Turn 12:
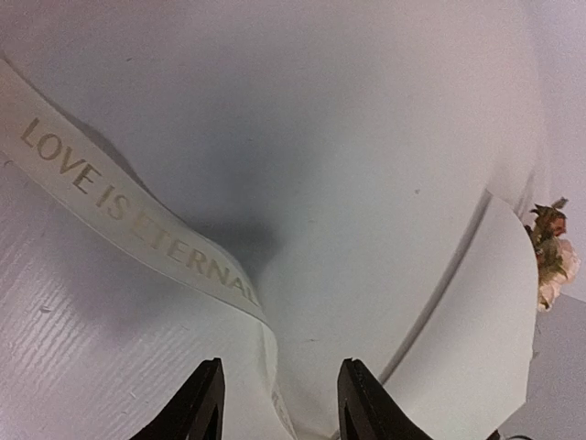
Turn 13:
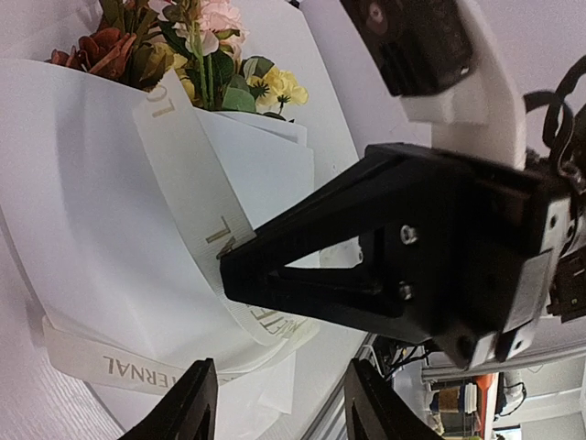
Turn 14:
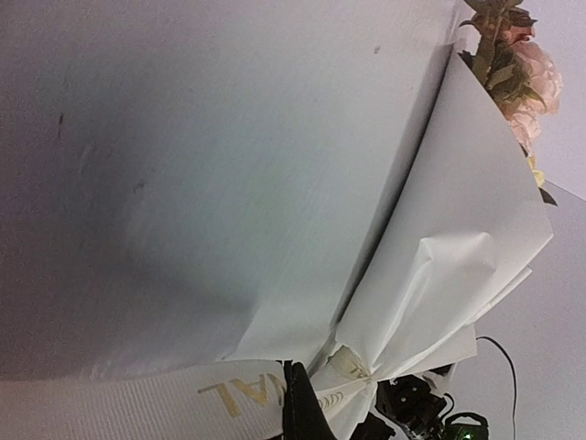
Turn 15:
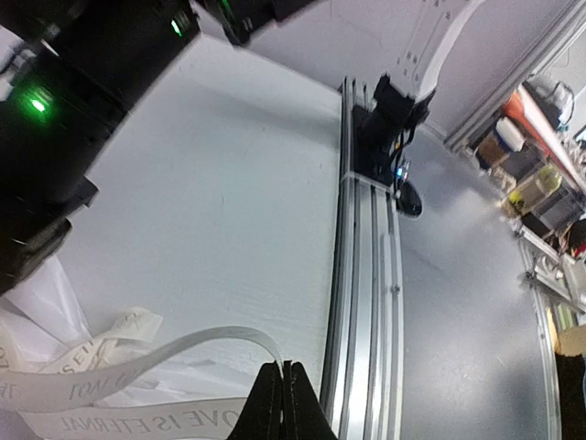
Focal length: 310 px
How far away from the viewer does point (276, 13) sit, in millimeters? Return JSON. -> {"answer_mm": 107}
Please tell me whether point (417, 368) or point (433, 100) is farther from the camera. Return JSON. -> {"answer": "point (433, 100)"}
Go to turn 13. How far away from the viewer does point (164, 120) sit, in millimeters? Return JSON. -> {"answer_mm": 118}
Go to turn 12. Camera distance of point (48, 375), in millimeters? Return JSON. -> {"answer_mm": 98}
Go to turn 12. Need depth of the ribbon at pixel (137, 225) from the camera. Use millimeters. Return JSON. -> {"answer_mm": 111}
